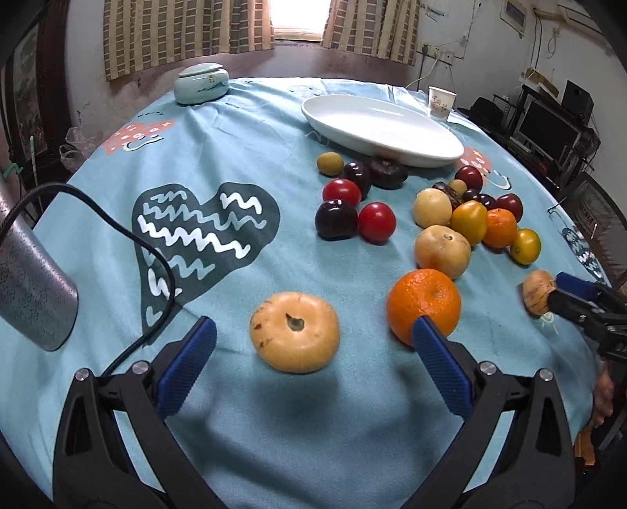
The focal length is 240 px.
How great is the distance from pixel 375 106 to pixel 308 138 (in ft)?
0.66

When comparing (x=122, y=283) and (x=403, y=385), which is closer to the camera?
(x=403, y=385)

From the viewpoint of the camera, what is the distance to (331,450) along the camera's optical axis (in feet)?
0.29

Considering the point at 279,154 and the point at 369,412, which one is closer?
the point at 369,412

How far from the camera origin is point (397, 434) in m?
0.09

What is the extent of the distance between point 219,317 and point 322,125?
0.24 m

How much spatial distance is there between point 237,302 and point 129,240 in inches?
4.63

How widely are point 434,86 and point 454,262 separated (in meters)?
1.40

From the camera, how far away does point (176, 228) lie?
17.4cm

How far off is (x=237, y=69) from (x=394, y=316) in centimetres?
124.5

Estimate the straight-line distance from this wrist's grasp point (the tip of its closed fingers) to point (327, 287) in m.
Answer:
0.03

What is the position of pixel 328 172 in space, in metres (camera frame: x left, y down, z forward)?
(-0.016, -0.080, 0.244)

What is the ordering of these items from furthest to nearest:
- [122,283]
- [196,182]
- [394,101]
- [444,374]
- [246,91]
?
[394,101]
[246,91]
[196,182]
[122,283]
[444,374]

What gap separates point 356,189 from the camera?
0.652 feet

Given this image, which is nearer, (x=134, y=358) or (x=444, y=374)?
(x=444, y=374)

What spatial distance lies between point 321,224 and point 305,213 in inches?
1.25

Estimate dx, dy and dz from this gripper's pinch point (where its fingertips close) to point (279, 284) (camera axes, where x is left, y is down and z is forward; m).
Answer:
(0.021, -0.011, 0.023)

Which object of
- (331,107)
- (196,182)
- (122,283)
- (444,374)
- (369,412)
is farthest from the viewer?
(331,107)

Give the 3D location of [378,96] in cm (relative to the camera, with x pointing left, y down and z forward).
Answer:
(-17.8, -41.5, 54.7)

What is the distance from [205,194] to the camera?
207mm

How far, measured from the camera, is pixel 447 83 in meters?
0.99

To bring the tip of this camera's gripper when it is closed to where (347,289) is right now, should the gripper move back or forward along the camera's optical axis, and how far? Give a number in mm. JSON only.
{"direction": "forward", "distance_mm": 27}

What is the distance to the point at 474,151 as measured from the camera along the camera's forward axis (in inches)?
14.72

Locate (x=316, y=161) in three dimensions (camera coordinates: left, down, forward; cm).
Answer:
(-0.3, -9.9, 26.5)

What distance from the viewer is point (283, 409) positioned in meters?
0.10

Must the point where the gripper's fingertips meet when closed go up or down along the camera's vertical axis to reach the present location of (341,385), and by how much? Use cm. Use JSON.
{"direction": "down", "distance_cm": 3.9}

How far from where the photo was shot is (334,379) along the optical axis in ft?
0.38
